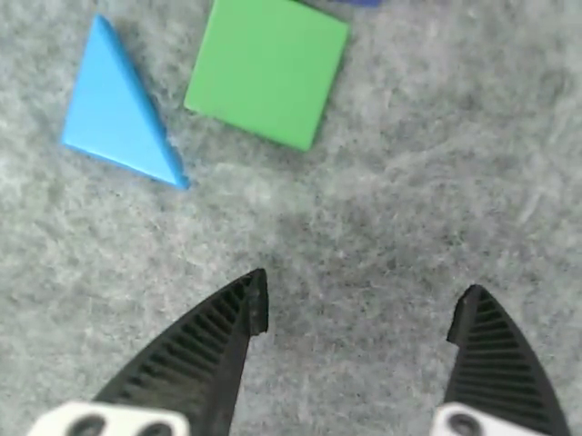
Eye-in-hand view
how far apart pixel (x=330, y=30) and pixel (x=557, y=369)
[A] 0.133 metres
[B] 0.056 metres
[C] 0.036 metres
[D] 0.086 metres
A
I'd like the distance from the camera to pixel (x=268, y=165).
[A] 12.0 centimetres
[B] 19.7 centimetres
A
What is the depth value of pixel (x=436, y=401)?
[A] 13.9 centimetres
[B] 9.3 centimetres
A
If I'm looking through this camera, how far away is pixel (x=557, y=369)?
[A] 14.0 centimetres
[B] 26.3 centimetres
A
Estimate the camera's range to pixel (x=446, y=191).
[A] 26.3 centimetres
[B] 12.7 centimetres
B
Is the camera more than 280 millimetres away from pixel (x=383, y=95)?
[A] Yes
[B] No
B
